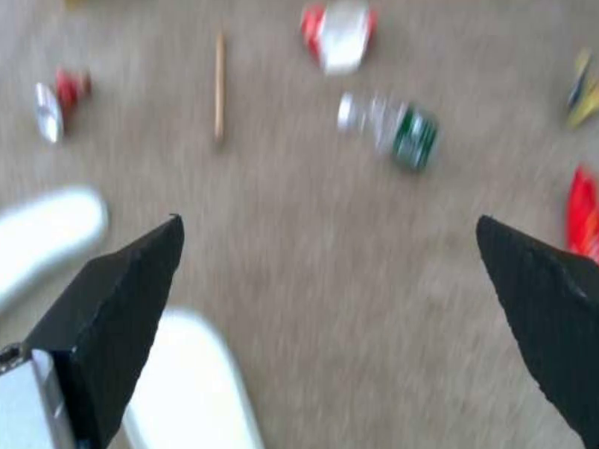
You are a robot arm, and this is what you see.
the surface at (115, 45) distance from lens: 71 cm.
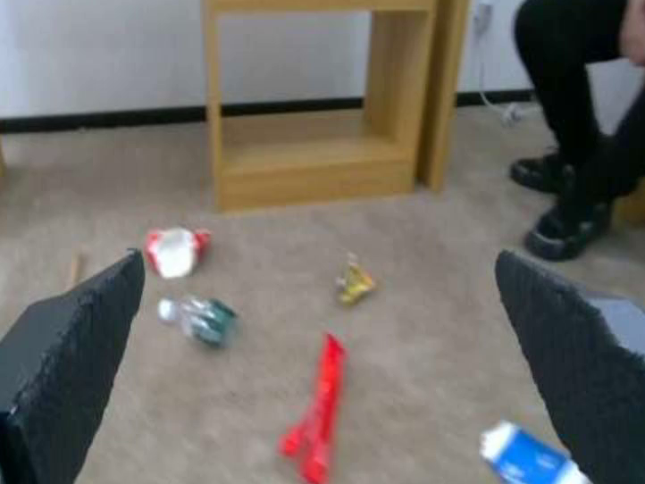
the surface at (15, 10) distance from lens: 137 cm.
